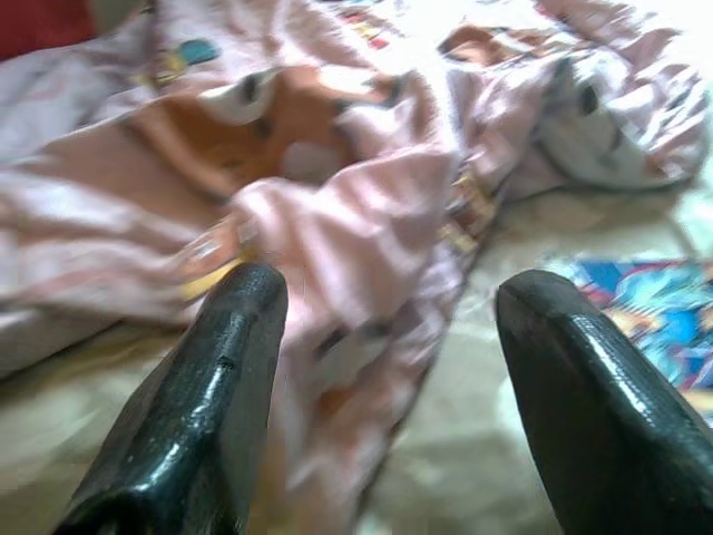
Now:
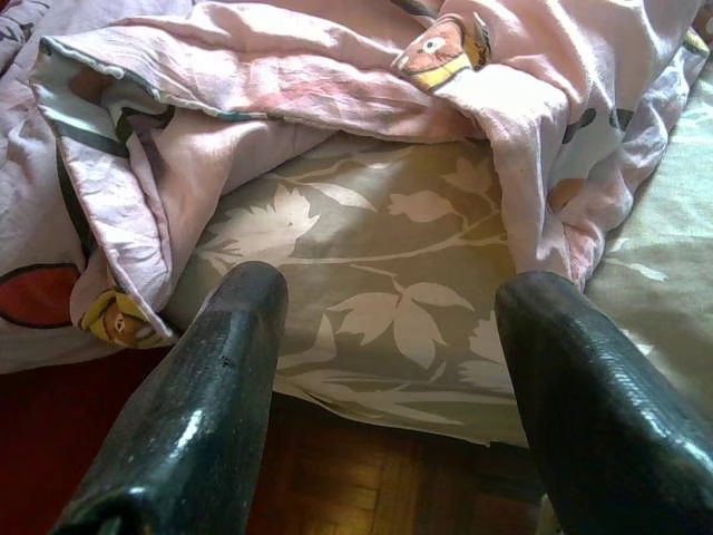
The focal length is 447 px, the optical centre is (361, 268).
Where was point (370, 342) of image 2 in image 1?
out of view
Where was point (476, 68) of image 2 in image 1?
hidden
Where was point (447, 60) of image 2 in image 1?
[216, 267]
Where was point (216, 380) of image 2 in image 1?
on the gripper
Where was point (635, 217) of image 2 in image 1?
[414, 413]
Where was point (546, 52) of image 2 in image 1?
[301, 270]
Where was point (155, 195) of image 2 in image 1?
out of view
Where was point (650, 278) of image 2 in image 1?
[425, 479]
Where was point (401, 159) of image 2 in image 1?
hidden
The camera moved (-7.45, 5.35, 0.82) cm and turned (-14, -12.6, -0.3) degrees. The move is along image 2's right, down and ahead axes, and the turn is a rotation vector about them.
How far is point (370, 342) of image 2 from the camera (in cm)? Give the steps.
Match in image 1: out of view, so can't triangulate
Depth ≈ 30.9 cm
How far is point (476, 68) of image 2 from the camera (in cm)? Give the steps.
Match in image 1: hidden, so can't triangulate
Depth ≈ 24.4 cm
